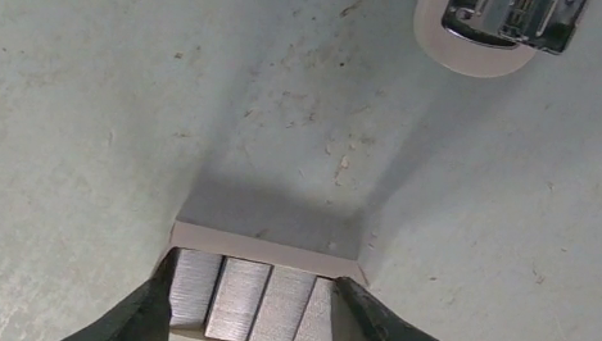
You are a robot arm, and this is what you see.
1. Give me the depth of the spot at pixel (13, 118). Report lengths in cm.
~13.4 centimetres
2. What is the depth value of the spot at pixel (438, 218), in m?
~0.160 metres
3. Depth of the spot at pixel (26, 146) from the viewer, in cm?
~13.7 centimetres
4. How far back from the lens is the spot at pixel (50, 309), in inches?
~6.1 inches
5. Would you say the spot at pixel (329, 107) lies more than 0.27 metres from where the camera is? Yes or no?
no
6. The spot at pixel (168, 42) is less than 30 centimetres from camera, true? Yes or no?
yes
